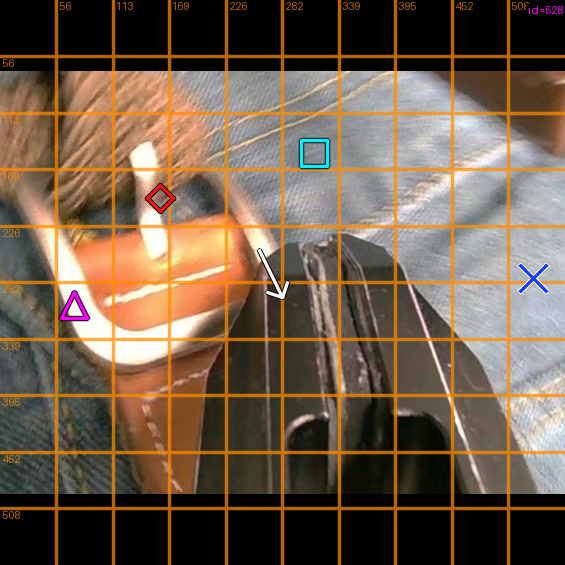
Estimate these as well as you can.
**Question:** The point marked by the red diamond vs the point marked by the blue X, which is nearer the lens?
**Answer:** The point marked by the red diamond

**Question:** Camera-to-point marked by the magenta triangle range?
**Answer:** Approx. 3.4 inches

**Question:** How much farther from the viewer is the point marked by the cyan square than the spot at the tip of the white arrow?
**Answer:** Approx. 2.2 inches

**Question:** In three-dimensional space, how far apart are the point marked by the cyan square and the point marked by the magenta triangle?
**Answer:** Approx. 2.9 inches

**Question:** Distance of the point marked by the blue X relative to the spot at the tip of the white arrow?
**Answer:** Approx. 3.3 inches

